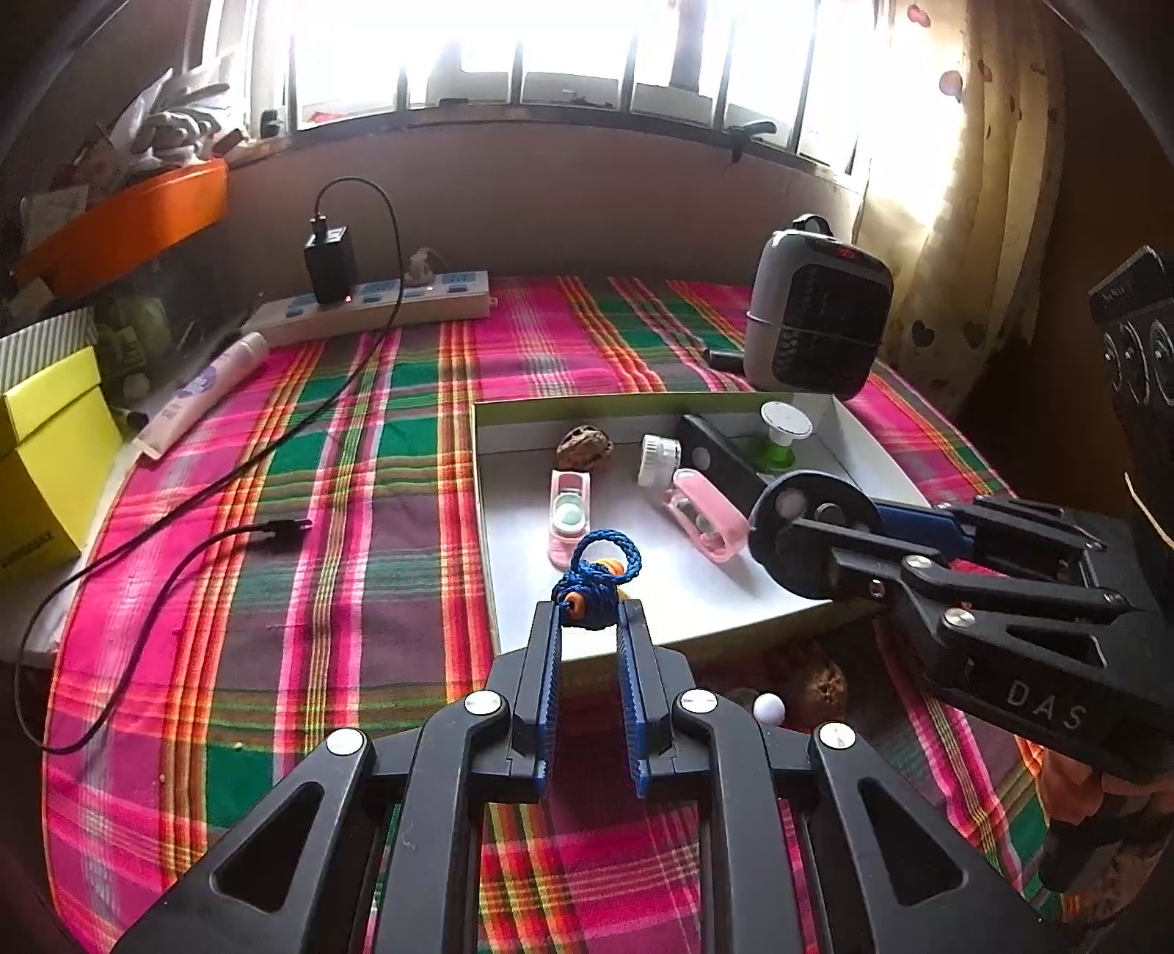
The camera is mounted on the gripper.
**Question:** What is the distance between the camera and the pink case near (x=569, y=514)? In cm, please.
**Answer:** Roughly 19.4cm from the viewpoint.

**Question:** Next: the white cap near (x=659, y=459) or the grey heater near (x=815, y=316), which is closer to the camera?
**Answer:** Looks like the white cap.

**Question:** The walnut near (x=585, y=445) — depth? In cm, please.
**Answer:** It's about 22.3cm away.

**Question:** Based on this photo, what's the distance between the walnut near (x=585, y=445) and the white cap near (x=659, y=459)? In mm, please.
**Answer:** Somewhere around 38mm.

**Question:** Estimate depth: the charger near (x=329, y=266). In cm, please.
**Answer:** 32.3cm from the camera.

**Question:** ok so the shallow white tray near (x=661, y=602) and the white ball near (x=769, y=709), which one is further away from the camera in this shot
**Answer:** It's the shallow white tray.

